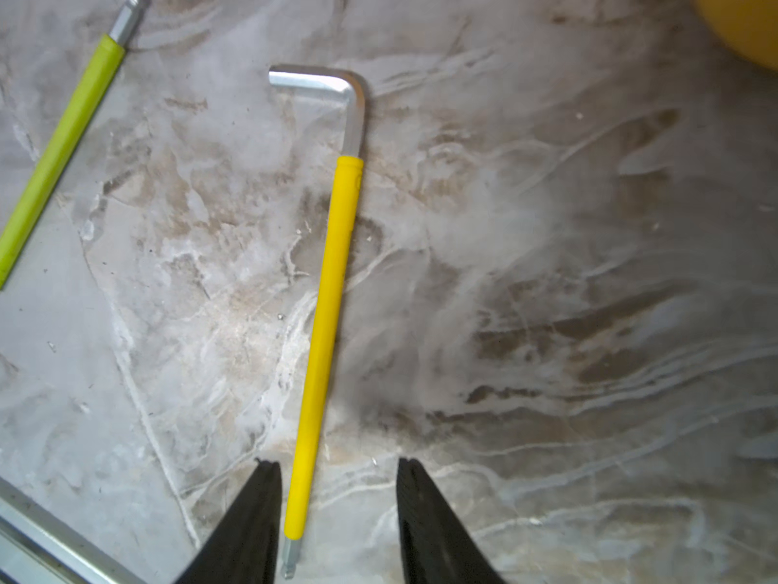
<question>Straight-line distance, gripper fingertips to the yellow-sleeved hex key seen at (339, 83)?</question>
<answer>12.0 centimetres</answer>
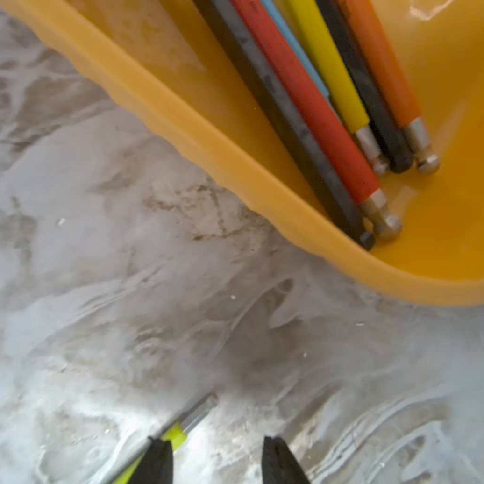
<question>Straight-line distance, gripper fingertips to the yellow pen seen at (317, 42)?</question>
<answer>14.2 centimetres</answer>
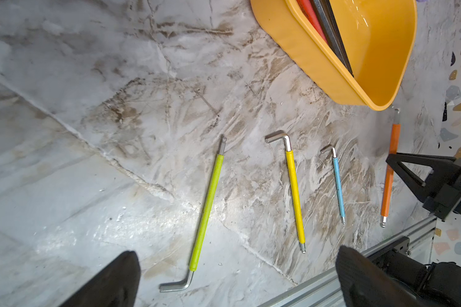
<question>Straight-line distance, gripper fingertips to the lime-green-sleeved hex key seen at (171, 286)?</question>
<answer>17.0 centimetres</answer>
